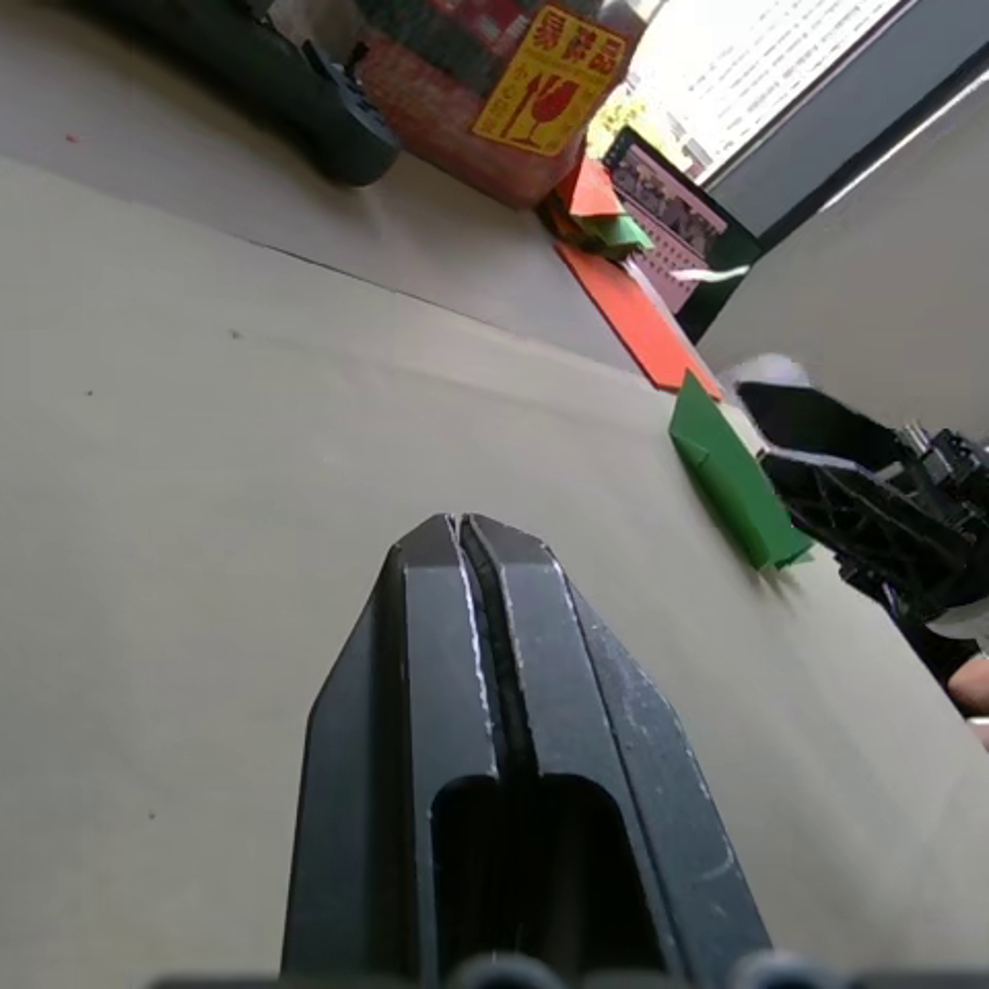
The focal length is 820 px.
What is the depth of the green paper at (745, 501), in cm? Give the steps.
Real size ≈ 12.5 cm
Opposite edges: (676, 403), (789, 563)
Size in the image = √((789 - 676)² + (563 - 403)²) = 196 px
Depth = focal length × real size / size in the image = 820 × 12.5 / 196 = 52.3 cm
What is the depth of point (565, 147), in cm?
57.9
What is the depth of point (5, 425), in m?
0.198
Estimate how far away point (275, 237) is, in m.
0.347
